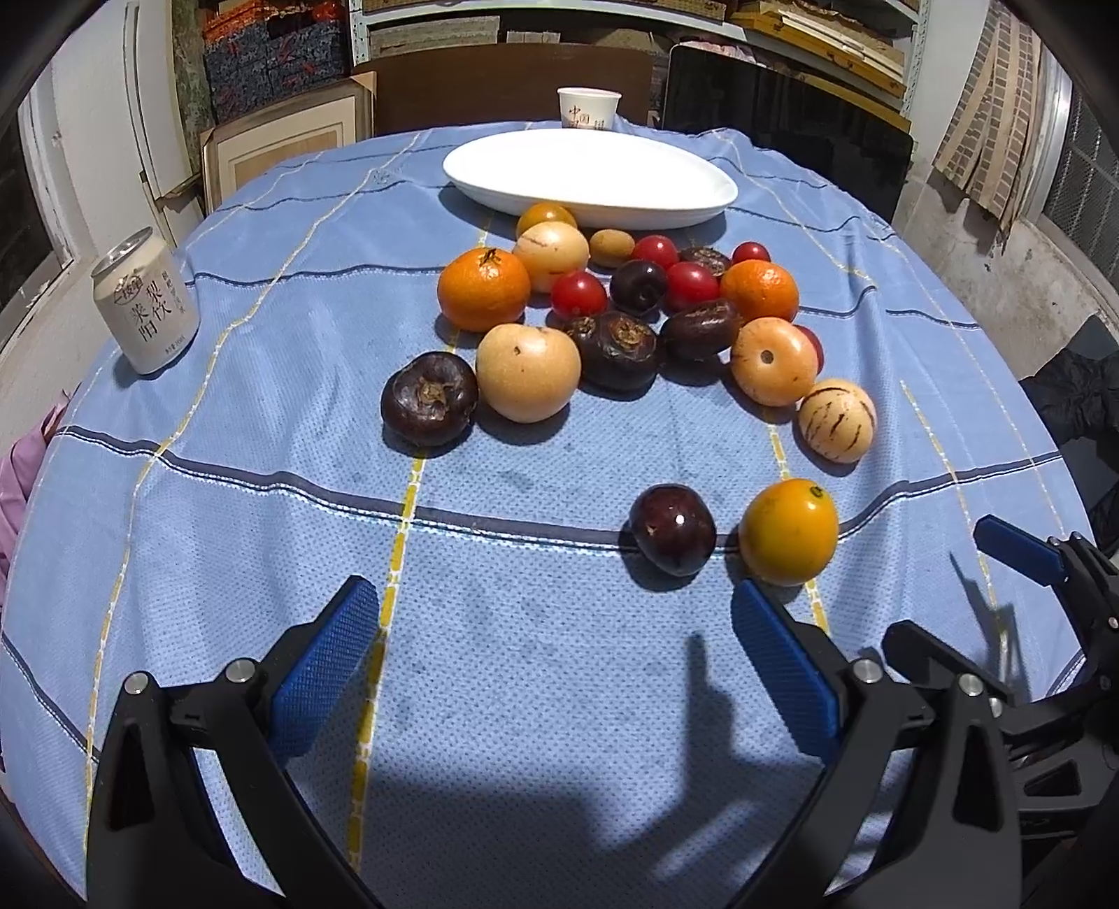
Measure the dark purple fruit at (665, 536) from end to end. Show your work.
Physical span ≈ 2.6 cm
Opposite edges: (645, 557), (702, 501)
Span in pixels = sqrt((702 - 645)^2 + (557 - 501)^2) = 80 px
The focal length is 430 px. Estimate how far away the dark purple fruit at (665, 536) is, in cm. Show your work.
Distance from the camera = focal length * physical span / span in pixels = 430 * 2.6 / 80 = 14.0 cm
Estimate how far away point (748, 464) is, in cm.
17.4
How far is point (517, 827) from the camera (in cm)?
9.3
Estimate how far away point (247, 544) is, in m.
0.14
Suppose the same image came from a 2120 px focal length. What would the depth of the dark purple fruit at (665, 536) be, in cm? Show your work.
Distance from the camera = focal length * physical span / span in pixels = 2120 * 2.6 / 80 = 68.9 cm
